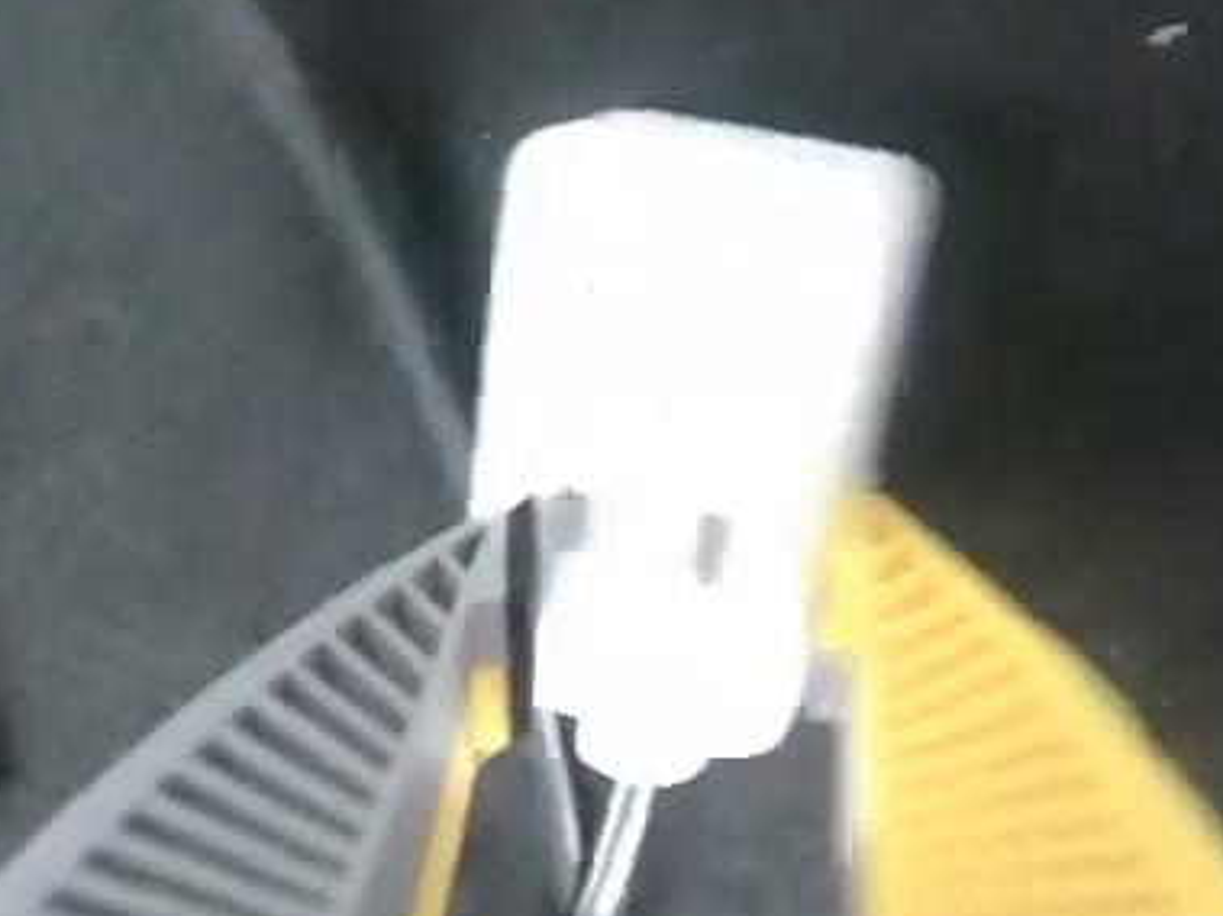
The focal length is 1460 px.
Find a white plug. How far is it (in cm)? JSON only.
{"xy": [705, 398], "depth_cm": 11.4}
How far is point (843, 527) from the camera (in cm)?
11.5
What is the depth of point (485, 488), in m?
0.121
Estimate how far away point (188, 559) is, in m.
0.149
